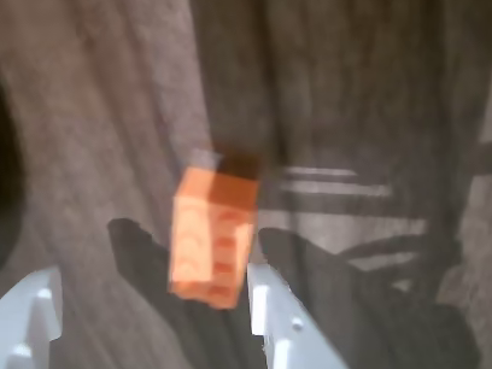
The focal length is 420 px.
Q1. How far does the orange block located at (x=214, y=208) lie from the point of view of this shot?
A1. 9.4 cm

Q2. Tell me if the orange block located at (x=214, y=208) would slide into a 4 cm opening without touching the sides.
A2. yes

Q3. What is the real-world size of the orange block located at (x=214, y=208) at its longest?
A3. 3.4 cm

